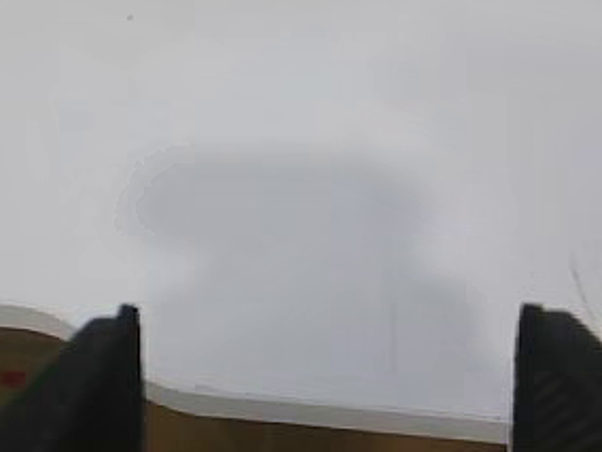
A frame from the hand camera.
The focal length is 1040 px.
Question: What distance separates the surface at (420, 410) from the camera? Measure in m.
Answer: 0.338

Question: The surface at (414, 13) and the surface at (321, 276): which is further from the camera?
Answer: surface at (414, 13)

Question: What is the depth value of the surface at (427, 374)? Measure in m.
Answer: 0.344

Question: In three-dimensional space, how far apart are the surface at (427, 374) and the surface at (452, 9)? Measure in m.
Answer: 0.166

